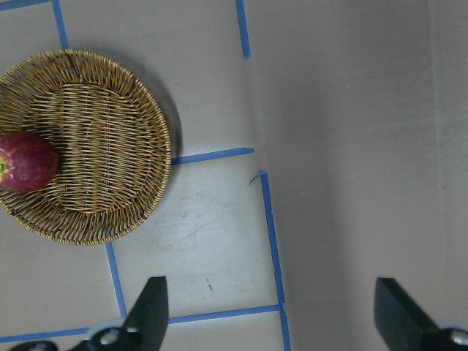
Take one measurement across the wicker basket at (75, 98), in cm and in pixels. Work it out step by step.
True size ≈ 26.8 cm
Opposite edges: (85, 52), (85, 244)
Apparent size = 244 - 52 = 192 px
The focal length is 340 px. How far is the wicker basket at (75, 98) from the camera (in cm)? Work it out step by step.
Depth = focal length · true size / apparent size = 340 · 26.8 / 192 = 47.5 cm
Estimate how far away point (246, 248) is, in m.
0.495
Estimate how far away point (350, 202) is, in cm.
47.7
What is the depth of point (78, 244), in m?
0.488
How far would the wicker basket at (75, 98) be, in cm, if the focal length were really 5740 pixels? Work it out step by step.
Depth = focal length · true size / apparent size = 5740 · 26.8 / 192 = 801.2 cm
